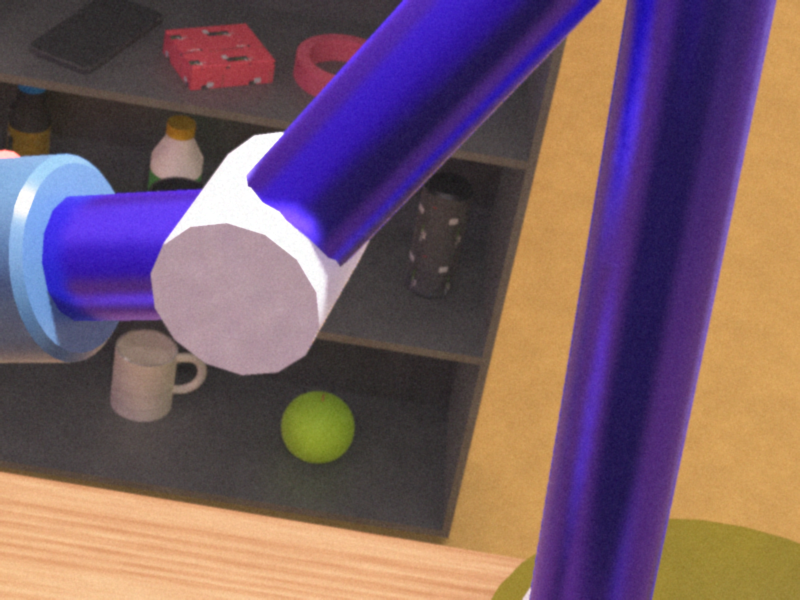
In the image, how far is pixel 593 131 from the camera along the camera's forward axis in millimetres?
3108

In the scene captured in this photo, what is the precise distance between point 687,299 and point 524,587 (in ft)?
1.373

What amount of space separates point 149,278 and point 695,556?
49.9 cm

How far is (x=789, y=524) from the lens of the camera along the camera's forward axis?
2427 mm

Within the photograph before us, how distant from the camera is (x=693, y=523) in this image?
1077 mm

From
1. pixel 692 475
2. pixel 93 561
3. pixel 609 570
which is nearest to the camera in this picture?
pixel 609 570

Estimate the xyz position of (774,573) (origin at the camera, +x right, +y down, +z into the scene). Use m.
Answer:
(0.192, 0.140, 1.067)

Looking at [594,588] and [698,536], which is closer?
[594,588]

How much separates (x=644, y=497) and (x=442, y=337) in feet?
4.973

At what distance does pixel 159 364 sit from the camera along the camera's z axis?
91.89 inches

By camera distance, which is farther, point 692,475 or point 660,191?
point 692,475

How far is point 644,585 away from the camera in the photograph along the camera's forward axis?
2.285 ft

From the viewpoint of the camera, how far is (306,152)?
0.613 meters

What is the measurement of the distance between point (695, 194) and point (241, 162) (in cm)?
14.3

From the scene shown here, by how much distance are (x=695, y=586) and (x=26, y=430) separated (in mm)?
1391

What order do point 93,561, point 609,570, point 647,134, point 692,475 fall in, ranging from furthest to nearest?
point 692,475 > point 93,561 > point 609,570 > point 647,134

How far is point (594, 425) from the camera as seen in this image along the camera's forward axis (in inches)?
25.84

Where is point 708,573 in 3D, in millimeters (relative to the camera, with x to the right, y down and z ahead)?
(158, 140, 1063)

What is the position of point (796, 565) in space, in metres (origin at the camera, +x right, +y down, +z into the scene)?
(0.204, 0.137, 1.070)

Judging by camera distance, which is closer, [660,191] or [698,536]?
[660,191]

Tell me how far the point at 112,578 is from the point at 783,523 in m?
1.541

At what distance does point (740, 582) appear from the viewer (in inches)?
41.85

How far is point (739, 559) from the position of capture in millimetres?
1070
